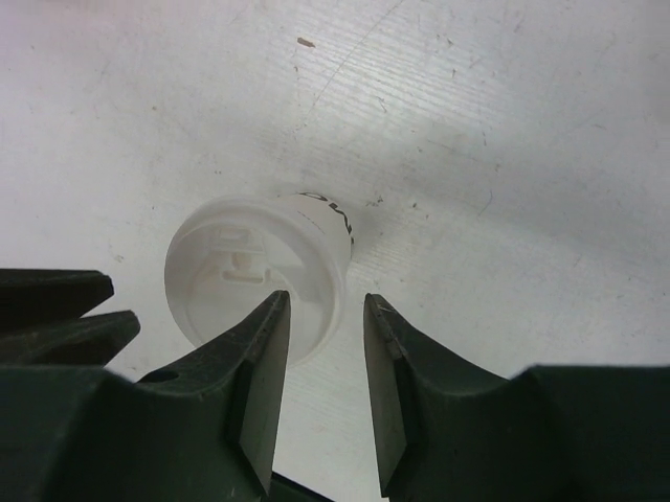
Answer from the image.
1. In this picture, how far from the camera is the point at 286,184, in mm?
296 mm.
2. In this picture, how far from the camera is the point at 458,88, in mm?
252 mm.
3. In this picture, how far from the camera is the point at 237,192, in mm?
306 mm.
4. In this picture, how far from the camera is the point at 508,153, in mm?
256 mm.
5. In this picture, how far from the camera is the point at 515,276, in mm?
275 mm.
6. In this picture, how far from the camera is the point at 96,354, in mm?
137 mm.
